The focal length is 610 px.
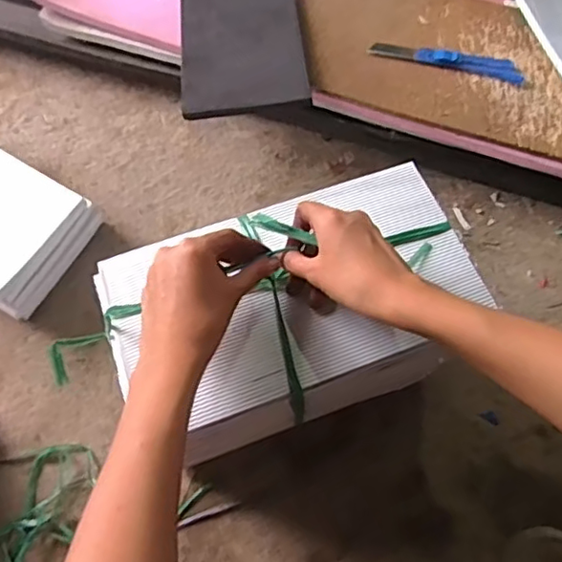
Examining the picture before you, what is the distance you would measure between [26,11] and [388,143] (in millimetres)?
531

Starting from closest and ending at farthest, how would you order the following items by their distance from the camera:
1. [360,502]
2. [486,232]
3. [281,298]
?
[281,298] < [360,502] < [486,232]

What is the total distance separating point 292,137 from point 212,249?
0.441 meters

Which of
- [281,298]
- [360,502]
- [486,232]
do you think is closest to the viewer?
[281,298]

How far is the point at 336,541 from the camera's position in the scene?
0.637m

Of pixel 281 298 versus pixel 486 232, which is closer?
pixel 281 298

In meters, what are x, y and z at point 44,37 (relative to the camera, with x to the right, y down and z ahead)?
(-0.322, -0.334, 0.817)

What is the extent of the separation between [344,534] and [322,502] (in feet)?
0.125

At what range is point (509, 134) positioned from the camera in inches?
28.08

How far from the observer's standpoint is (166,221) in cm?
77.9

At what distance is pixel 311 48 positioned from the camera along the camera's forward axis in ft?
2.526

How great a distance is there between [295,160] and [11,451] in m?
0.487

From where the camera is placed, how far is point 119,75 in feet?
2.804

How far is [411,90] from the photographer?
0.742 meters

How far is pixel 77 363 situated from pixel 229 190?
0.931ft

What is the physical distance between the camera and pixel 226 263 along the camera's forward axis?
468mm

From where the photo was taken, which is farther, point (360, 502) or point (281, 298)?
point (360, 502)

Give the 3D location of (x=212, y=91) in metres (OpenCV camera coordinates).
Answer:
(-0.081, -0.228, 0.715)

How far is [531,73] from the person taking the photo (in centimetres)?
74.4

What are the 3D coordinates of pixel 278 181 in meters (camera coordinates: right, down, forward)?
(-0.003, -0.135, 0.805)

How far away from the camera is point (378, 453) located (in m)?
0.680

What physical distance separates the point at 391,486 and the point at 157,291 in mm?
393
